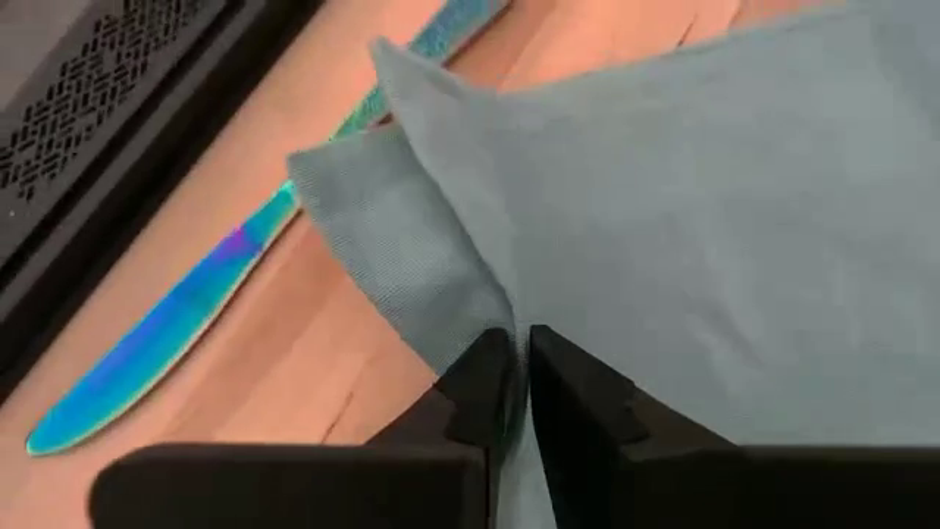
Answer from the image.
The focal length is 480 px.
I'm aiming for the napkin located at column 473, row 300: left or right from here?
left
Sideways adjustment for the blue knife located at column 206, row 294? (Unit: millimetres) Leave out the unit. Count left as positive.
+99
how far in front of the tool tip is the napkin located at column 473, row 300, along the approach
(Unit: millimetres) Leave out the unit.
36
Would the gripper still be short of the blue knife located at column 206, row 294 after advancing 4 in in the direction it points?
Nope.
